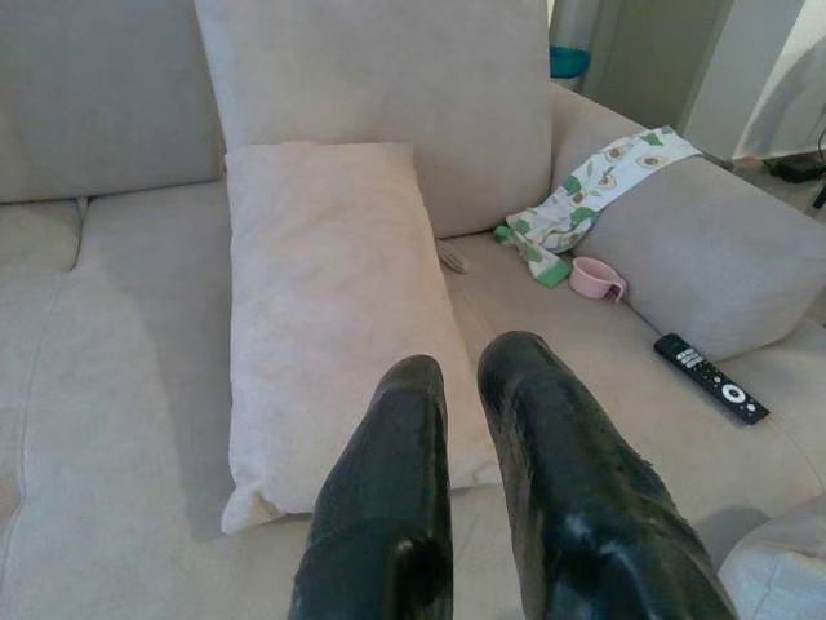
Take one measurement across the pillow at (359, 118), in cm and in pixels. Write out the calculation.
Actual size ≈ 57.2 cm
Edges: (221, 118), (549, 118)
Apparent size = 549 − 221 = 328 px
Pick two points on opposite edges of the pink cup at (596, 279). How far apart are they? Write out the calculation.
Actual size ≈ 9.1 cm
Edges: (572, 274), (626, 285)
Apparent size = √((626 − 572)² + (285 − 274)²) = 55 px
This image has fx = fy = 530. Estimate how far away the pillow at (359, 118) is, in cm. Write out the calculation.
Depth = focal length × actual size ÷ apparent size = 530 × 57.2 ÷ 328 = 92.4 cm
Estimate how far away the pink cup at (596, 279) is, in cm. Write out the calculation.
Depth = focal length × actual size ÷ apparent size = 530 × 9.1 ÷ 55 = 87.7 cm
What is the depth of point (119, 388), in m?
0.648
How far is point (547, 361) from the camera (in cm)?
8.3
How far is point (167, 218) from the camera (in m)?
1.003
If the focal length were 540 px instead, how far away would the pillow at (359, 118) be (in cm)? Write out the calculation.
Depth = focal length × actual size ÷ apparent size = 540 × 57.2 ÷ 328 = 94.2 cm
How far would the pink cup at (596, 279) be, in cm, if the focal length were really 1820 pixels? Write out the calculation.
Depth = focal length × actual size ÷ apparent size = 1820 × 9.1 ÷ 55 = 301.1 cm
